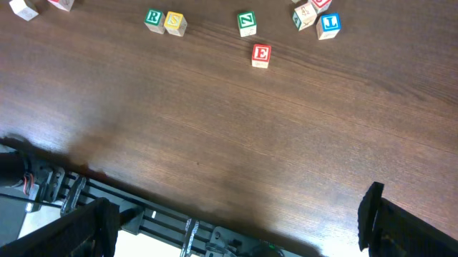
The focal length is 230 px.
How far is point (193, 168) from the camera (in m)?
0.434
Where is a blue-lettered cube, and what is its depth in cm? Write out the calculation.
Pixel: (328, 26)
Opposite edges: (326, 15), (330, 37)
Span in the image = √((330 - 326)² + (37 - 15)²) = 22 px
Real span ≈ 3.9 cm
Depth = focal length · real span / span in the image = 230 · 3.9 / 22 = 40.8 cm
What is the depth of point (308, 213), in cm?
40.4
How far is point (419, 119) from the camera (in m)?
0.402
